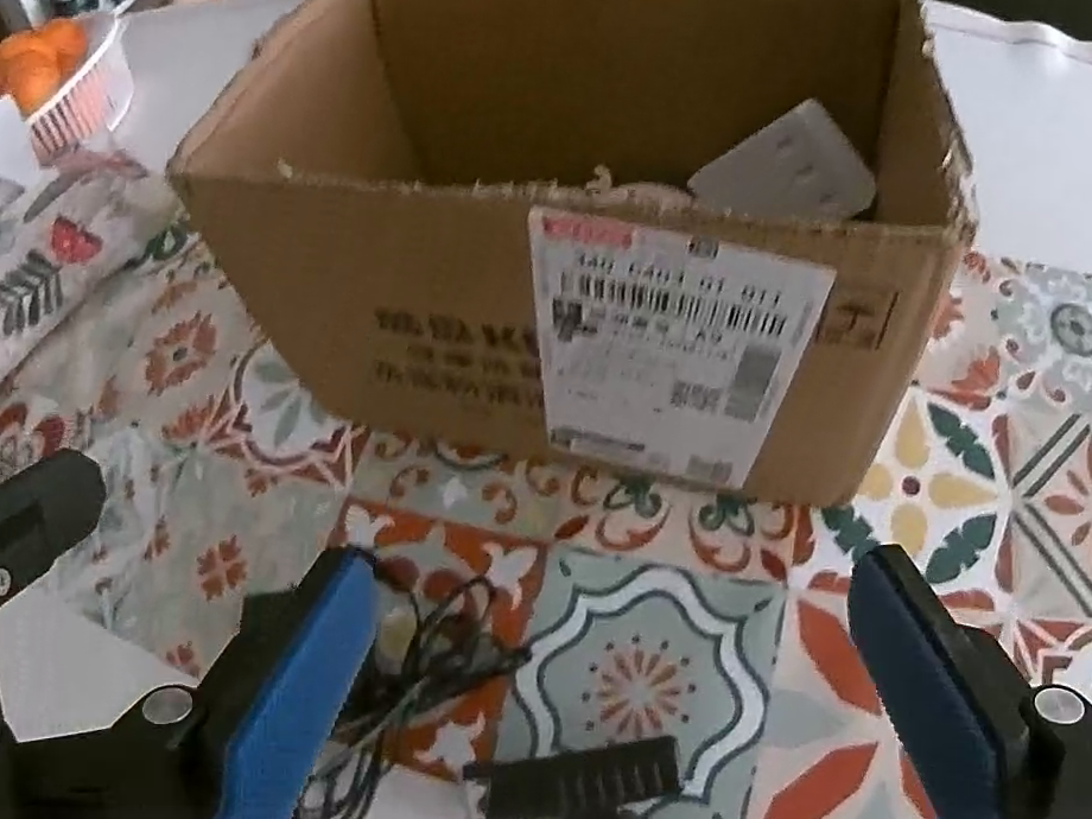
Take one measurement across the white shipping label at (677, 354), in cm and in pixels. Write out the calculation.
Real size ~ 7.4 cm
Opposite edges: (537, 328), (791, 376)
Apparent size = sqrt((791 - 537)**2 + (376 - 328)**2) = 258 px
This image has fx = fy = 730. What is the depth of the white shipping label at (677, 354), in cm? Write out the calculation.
Depth = focal length * real size / apparent size = 730 * 7.4 / 258 = 20.9 cm
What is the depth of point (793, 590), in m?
0.260
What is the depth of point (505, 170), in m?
0.360
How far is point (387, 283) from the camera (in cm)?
21.2
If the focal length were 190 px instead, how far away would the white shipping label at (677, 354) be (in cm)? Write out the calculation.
Depth = focal length * real size / apparent size = 190 * 7.4 / 258 = 5.4 cm
